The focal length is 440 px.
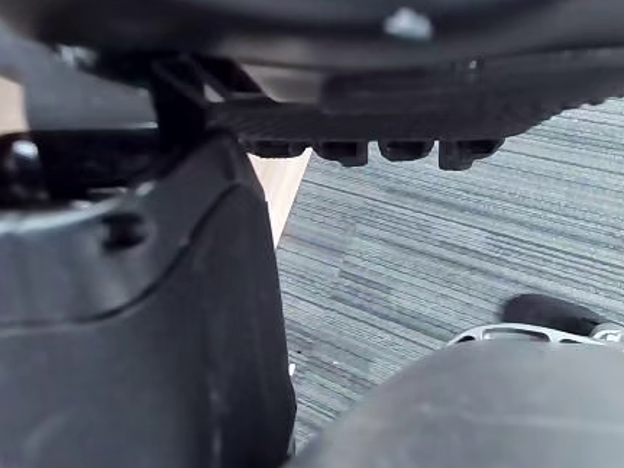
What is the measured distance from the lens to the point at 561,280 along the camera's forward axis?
55.2 centimetres

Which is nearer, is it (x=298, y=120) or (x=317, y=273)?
(x=298, y=120)

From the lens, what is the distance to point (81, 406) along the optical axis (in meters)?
0.05

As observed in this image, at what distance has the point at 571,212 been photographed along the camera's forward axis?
1.843ft

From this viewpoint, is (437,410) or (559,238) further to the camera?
(559,238)

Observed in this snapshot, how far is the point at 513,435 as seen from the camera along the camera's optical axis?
63 mm

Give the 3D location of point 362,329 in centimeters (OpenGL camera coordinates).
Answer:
(7.8, -14.6, -65.9)

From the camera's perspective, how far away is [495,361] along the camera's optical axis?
0.273 ft

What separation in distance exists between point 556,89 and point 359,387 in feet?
2.08

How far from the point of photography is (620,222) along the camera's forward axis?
533mm

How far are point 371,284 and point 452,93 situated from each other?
0.62m

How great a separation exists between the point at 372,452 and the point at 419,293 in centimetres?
59.0

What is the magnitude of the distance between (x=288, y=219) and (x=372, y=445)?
693 mm

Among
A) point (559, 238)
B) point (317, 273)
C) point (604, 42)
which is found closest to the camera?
point (604, 42)

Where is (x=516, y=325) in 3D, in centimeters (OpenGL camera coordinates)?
(26.8, -12.0, -55.5)

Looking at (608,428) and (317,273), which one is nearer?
(608,428)

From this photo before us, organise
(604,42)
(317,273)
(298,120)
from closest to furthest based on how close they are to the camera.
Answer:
(604,42), (298,120), (317,273)

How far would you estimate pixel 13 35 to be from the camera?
0.05 m

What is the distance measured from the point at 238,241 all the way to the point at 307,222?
26.61 inches

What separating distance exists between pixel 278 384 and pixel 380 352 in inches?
23.59

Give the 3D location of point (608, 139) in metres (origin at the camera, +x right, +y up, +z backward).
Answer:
(0.394, 0.125, -0.559)

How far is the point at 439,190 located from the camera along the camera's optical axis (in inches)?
25.54

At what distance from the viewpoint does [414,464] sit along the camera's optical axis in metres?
0.06
